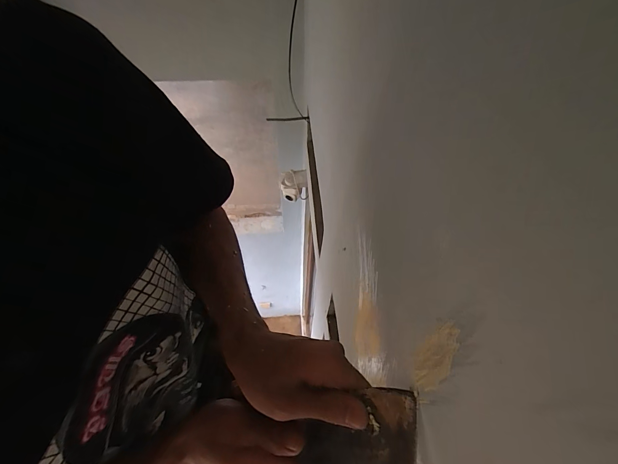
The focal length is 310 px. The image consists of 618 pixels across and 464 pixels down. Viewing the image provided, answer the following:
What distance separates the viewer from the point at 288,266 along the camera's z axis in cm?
173.3

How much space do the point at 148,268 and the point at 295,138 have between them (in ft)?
4.776

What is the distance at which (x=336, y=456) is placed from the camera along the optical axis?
213 millimetres

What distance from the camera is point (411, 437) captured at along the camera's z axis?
19.0 centimetres

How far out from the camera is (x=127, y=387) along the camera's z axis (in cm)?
28.4

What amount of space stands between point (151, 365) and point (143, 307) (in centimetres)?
8.8

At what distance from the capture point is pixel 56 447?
0.209 metres

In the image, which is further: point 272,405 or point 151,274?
point 151,274

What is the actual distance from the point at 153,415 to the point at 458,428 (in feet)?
1.815

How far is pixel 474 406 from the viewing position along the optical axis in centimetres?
60.1

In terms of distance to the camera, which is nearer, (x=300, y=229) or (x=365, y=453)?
(x=365, y=453)

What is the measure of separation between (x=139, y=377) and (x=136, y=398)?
28mm

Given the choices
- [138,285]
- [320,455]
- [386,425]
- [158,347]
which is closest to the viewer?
[386,425]

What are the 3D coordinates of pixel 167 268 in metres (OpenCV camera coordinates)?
(-0.128, 0.032, 0.276)

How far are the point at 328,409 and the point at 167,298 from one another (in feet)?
0.557

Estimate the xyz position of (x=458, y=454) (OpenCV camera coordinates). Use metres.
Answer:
(0.276, 0.409, 0.564)

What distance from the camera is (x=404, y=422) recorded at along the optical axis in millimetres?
194

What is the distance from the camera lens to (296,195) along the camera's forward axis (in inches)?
45.47

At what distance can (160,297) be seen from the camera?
0.886 feet

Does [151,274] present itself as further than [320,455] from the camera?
Yes

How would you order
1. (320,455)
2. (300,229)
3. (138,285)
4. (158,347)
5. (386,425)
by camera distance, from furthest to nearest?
1. (300,229)
2. (158,347)
3. (138,285)
4. (320,455)
5. (386,425)

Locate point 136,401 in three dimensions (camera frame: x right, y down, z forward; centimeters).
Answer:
(-17.4, 17.1, 30.9)

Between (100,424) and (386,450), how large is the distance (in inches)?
8.80
